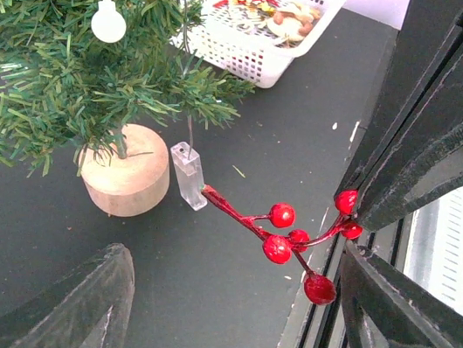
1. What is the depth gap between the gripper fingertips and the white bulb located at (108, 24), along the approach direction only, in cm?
9.4
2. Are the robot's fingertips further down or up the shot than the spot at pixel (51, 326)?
Up
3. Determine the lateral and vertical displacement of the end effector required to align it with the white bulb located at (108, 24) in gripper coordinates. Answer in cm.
6.1 to the left and 5.3 up
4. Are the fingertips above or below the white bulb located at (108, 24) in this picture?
Below
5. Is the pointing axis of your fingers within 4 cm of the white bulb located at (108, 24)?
No
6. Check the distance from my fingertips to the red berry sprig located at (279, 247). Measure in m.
0.012
